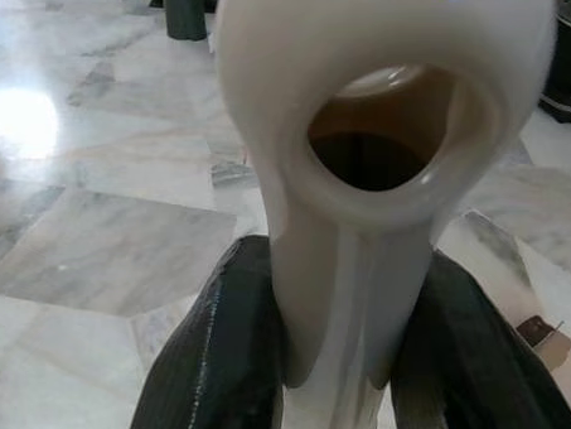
Query: The surface at [1, 308] is how far from the camera in cm?
Result: It's roughly 97.9 centimeters from the lens.
Query: What distance separates the surface at [23, 268] from the camera in cm?
Result: About 105.1 centimeters from the camera.
Query: distance from camera to the surface at [502, 14] in cm?
Result: Roughly 6.4 centimeters.
